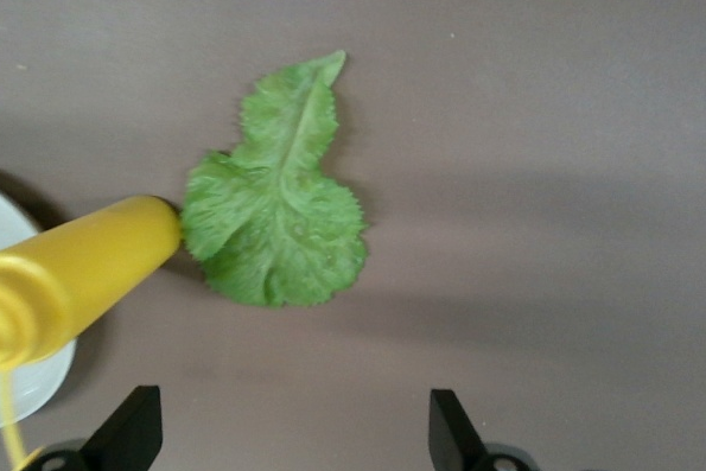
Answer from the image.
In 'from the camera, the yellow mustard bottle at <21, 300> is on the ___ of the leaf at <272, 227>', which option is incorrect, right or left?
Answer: right
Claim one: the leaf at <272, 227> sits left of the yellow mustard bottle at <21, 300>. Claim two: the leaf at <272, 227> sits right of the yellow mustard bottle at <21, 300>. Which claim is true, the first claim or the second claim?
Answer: the second claim
